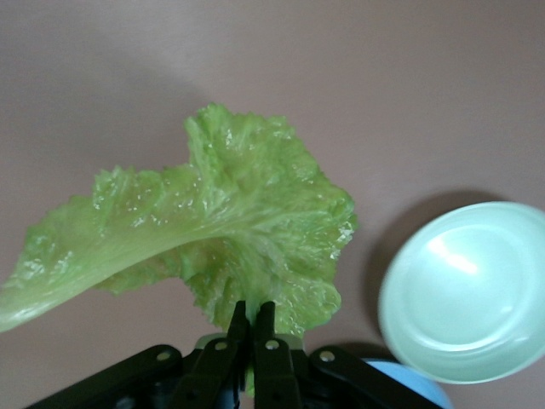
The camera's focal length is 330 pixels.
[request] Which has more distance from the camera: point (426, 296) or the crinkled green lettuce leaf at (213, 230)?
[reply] point (426, 296)
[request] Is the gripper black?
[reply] Yes, it's mostly black.
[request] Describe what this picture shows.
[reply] A black gripper holds a crinkled green lettuce leaf above a plain surface, with a pale mint dish and part of a blue object nearby.
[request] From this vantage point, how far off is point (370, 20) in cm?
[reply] 29.3
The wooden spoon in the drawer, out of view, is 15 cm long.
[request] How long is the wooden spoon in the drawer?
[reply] 15 cm
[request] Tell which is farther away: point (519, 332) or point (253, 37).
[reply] point (519, 332)
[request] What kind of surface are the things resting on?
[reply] They are on a plain, smooth surface with a dull pinkish-brown colour.
